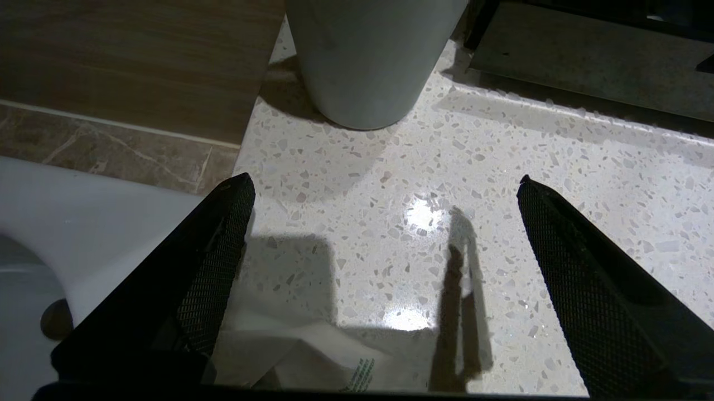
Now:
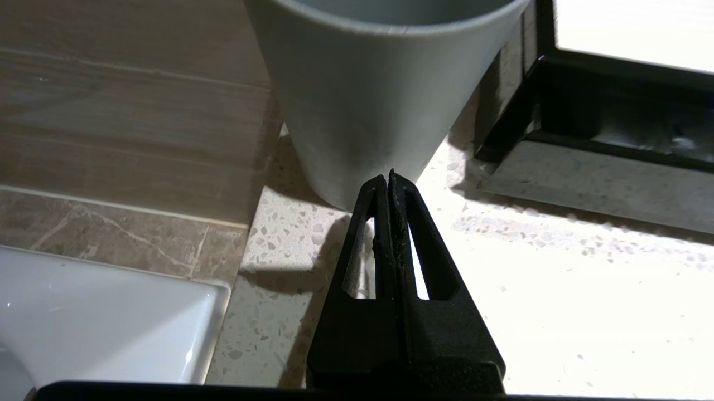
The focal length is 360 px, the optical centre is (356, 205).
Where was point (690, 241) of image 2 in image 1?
[654, 127]
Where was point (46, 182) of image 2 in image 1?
[53, 98]
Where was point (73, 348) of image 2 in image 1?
[89, 250]
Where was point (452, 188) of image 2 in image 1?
[441, 72]
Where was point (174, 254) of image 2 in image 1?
[180, 172]
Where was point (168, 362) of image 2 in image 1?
hidden
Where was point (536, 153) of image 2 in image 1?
[516, 18]
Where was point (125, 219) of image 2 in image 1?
[132, 138]
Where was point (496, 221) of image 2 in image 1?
[480, 102]
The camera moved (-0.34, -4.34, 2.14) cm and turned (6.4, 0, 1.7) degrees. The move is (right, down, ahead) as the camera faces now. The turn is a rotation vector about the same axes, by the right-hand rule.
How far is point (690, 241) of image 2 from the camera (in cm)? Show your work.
In image 1: (654, 127)
Lens distortion: small
With the camera's turn undone = (654, 127) rotated by (-6.4, 0, -1.7) degrees = (647, 160)
Shift in y = 160 - 241 = -81 px
Pixels from centre = 160 - 205 = -45 px
Depth = (focal length * move down - pixels from centre * move ahead) / shift = (360 * (-4.34) - (-45) * 2.14) / (-81) = (-1562.4 - (-96.3)) / (-81) = -1466.1 / (-81) = 18.1 cm
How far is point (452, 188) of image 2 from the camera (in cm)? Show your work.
In image 1: (441, 72)
Lens distortion: small
With the camera's turn undone = (441, 72) rotated by (-6.4, 0, -1.7) degrees = (435, 114)
Shift in y = 114 - 188 = -74 px
Pixels from centre = 114 - 205 = -91 px
Depth = (focal length * move down - pixels from centre * move ahead) / shift = (360 * (-4.34) - (-91) * 2.14) / (-74) = (-1562.4 - (-194.74)) / (-74) = -1367.66 / (-74) = 18.5 cm
